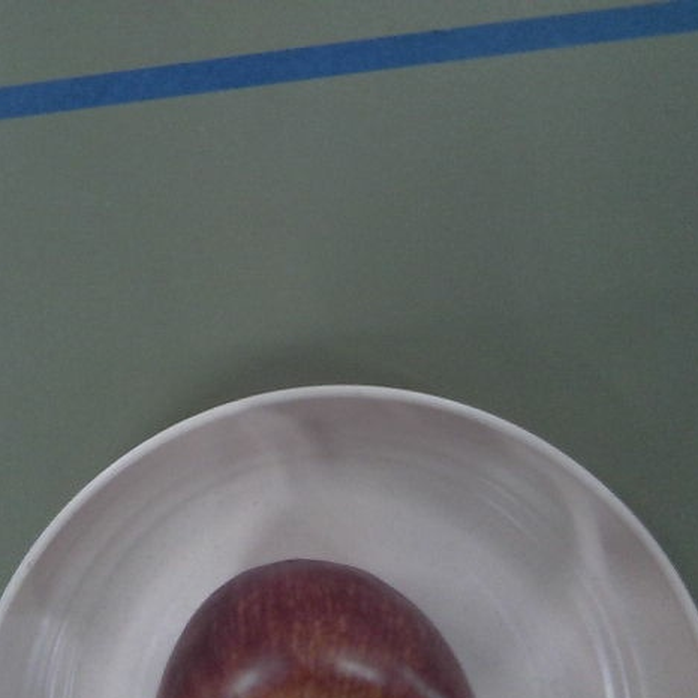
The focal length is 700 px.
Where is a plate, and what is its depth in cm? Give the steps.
Location: (457, 495)
Edge pixels: (29, 552), (662, 552)
Apparent span = 662 − 29 = 633 px
Real span ≈ 16.2 cm
Depth = focal length × real span / apparent span = 700 × 16.2 / 633 = 17.9 cm
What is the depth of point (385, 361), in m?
0.202
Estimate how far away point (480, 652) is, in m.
0.196
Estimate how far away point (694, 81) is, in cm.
20.0
